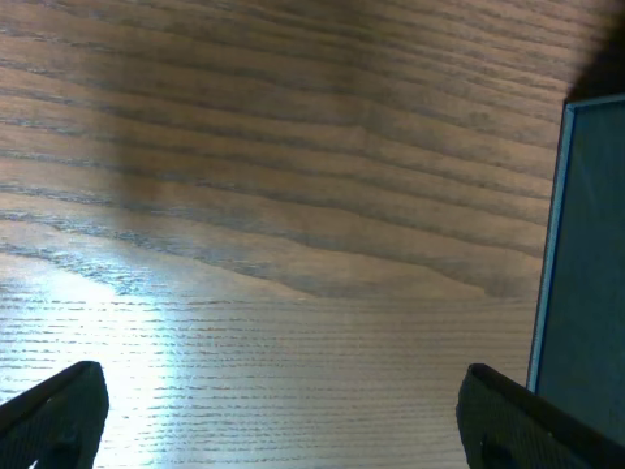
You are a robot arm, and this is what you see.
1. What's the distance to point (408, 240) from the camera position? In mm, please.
The camera is 184 millimetres from point (408, 240).
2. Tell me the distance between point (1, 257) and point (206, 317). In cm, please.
Around 7.6 centimetres.
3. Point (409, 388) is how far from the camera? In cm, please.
Looks like 19.9 centimetres.
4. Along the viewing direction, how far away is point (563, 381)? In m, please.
The camera is 0.194 metres from point (563, 381).
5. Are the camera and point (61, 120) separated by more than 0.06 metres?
Yes.
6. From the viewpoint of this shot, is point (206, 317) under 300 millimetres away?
Yes.
